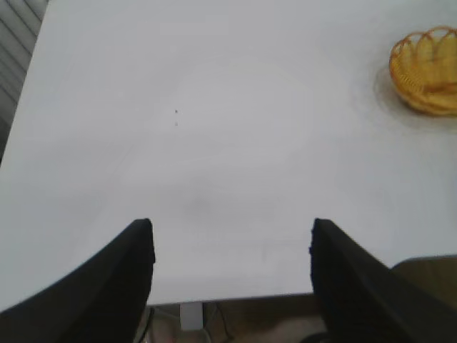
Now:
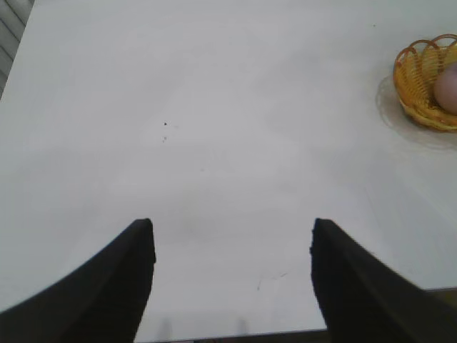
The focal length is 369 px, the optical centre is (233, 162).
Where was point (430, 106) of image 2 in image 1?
[424, 93]
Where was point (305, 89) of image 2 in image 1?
[307, 79]
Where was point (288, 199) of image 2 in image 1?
[290, 181]
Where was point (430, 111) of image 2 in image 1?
[425, 97]
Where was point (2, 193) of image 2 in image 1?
[27, 177]
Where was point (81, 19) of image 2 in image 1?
[93, 14]
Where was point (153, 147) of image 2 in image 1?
[165, 134]
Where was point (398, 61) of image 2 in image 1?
[394, 51]
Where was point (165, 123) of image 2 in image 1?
[175, 112]
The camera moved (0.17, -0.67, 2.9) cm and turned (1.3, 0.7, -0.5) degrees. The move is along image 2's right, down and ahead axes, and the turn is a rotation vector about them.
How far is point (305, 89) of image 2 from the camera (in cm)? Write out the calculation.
In image 1: (307, 79)
Lens distortion: small
With the camera's turn undone = (307, 79) rotated by (-1.3, -0.7, 0.5) degrees = (303, 89)
Parallax in x = 303 − 305 = -2 px, too small to triangulate
Depth ≈ 43.1 cm
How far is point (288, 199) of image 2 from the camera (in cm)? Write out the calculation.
In image 1: (290, 181)
Lens distortion: small
With the camera's turn undone = (290, 181) rotated by (-1.3, -0.7, 0.5) degrees = (285, 190)
Parallax in y = 190 − 199 = -9 px, too small to triangulate
Depth ≈ 36.3 cm
